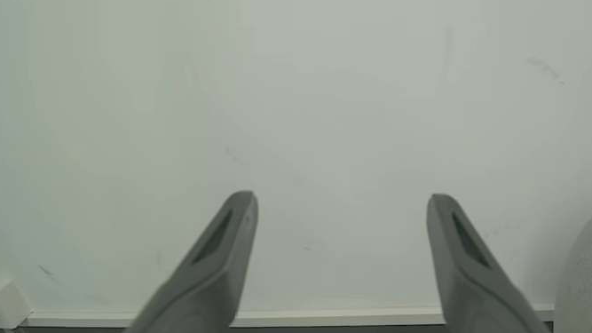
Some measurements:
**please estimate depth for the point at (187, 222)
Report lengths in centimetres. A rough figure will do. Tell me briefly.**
Looking through the camera, the point at (187, 222) is about 73 centimetres away.

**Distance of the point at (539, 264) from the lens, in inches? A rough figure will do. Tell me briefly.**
The estimated depth of the point at (539, 264) from the camera is 23 inches.

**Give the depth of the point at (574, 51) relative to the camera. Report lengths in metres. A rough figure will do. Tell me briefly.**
The estimated depth of the point at (574, 51) from the camera is 0.46 metres.

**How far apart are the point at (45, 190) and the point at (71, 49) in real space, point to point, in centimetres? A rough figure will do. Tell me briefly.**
Measured in 3D, the distance from the point at (45, 190) to the point at (71, 49) is 27 centimetres.

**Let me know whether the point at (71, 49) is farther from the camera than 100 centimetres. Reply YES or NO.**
NO.

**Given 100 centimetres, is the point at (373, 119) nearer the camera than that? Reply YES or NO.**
YES.

